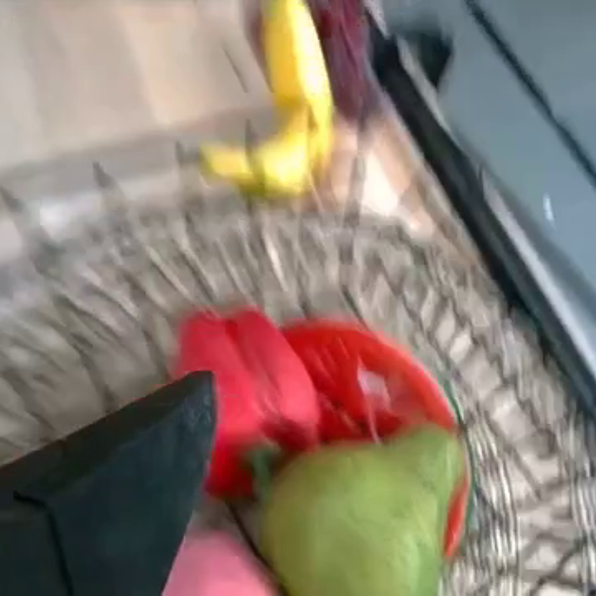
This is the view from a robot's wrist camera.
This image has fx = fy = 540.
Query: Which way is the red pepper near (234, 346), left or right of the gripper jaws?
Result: left
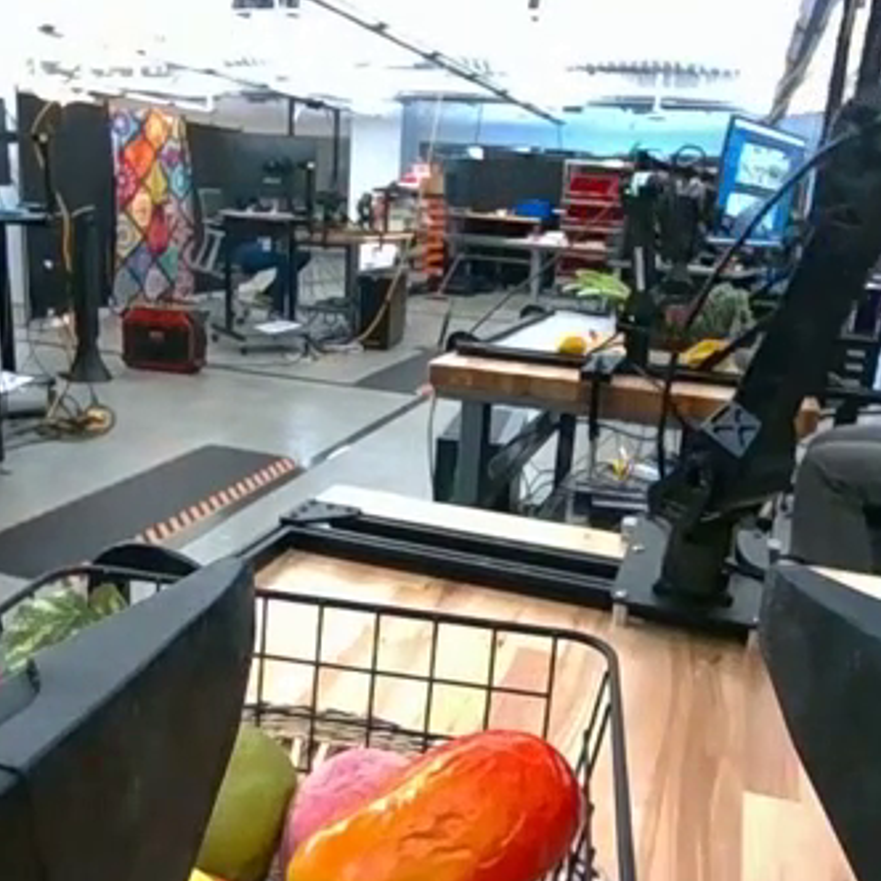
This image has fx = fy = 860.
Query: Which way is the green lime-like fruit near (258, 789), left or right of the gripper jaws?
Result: left
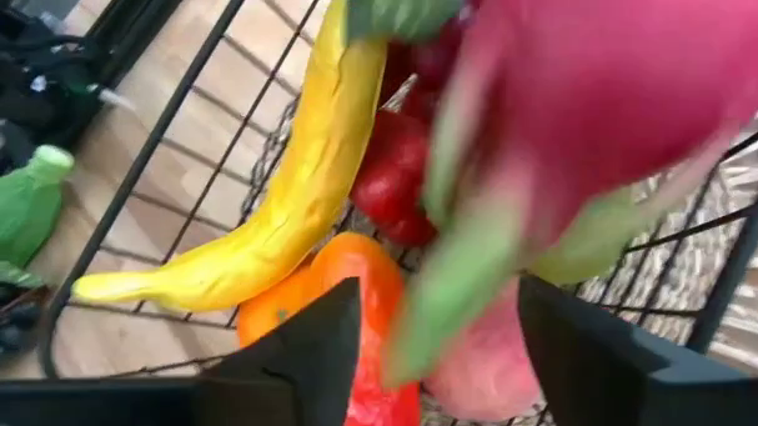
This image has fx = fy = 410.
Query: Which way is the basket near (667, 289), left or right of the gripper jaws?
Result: right
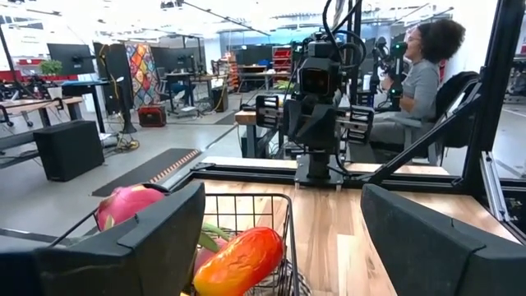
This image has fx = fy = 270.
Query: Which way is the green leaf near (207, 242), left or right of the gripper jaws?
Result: left
